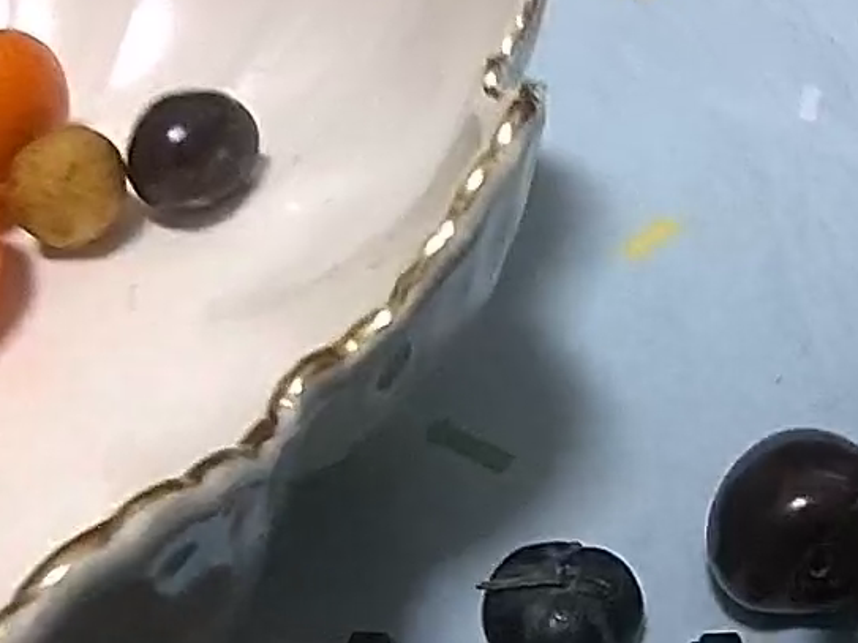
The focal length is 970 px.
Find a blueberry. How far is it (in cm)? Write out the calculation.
Position in the image: (563, 615)
Opposite edges: (481, 617), (645, 617)
Apparent size = 645 − 481 = 164 px
Actual size ≈ 2.2 cm
Distance from the camera = focal length × actual size ÷ apparent size = 970 × 2.2 ÷ 164 = 13.0 cm
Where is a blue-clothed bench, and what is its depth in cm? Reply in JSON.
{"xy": [808, 97], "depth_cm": 21.8}
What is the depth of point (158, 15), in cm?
21.9
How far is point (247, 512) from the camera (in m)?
0.086
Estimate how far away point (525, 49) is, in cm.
13.2
